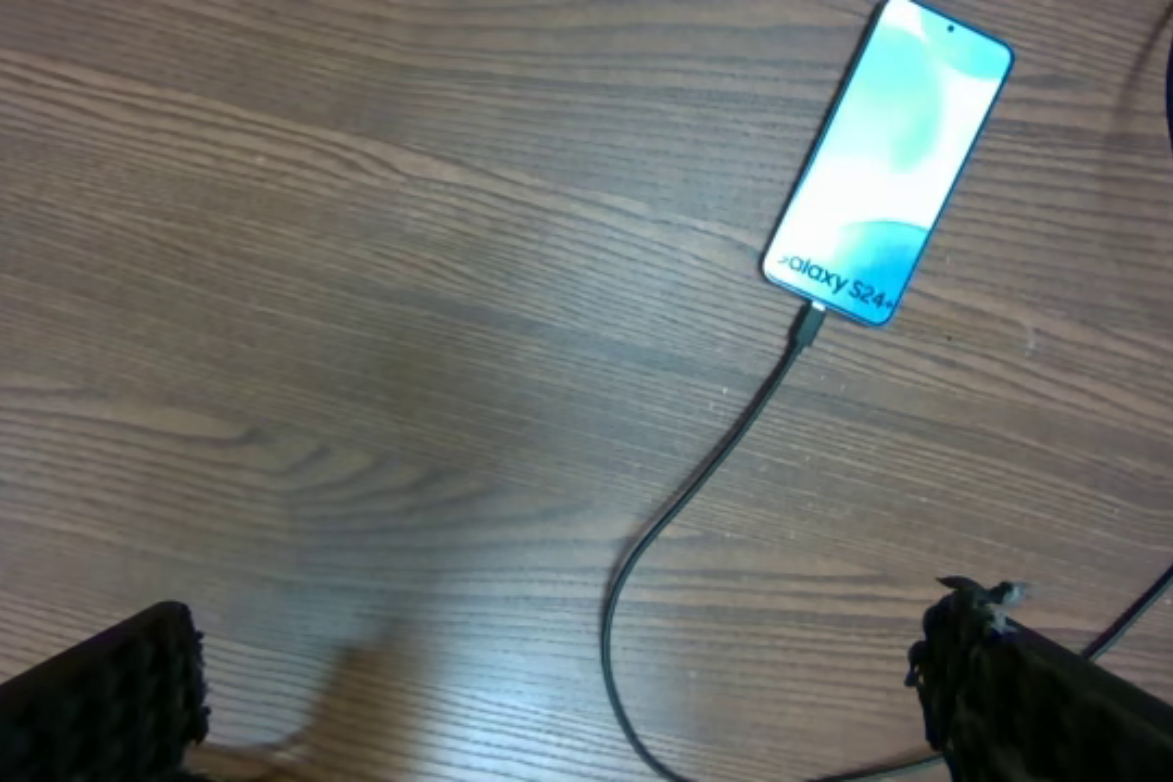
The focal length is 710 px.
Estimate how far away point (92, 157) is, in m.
0.360
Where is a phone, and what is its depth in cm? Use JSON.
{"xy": [932, 66], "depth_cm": 35.8}
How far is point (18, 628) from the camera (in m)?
0.386
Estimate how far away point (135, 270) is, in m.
0.367
